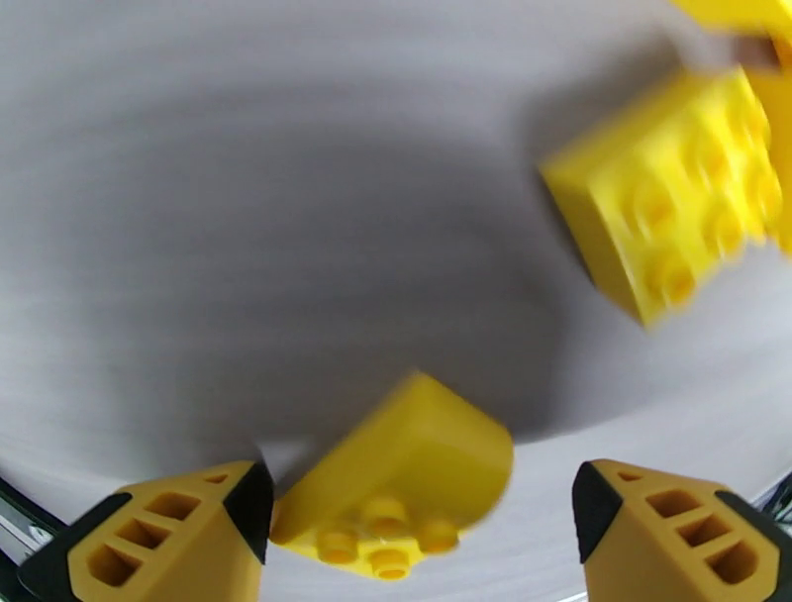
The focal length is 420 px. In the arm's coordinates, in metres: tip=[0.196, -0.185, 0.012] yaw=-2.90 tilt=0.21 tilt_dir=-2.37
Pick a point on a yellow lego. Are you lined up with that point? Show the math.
Yellow lego: pixel (422, 471)
Spot straight below the gripper: (418, 497)
Error right in the image: about -0.001 m
Error up in the image: about 0.020 m
Image right, in the arm's axes = (cos(yaw), sin(yaw)) = (cos(-2.90), sin(-2.90)) = (-0.971, -0.239)
Image up, in the arm's axes = (-sin(yaw), cos(yaw)) = (0.239, -0.971)
Move = error right * image right + error up * image up = -0.001 * (-0.971, -0.239) + 0.020 * (0.239, -0.971) = (0.006, -0.019) m
Target = tip + move = (0.196, -0.185) + (0.006, -0.019) = (0.202, -0.204) m
Length of the move = sqrt(0.006^2 + (-0.019)^2) = 0.01992 m
Lined up (within 0.02 m)? 0.01992 < 0.02, so yes
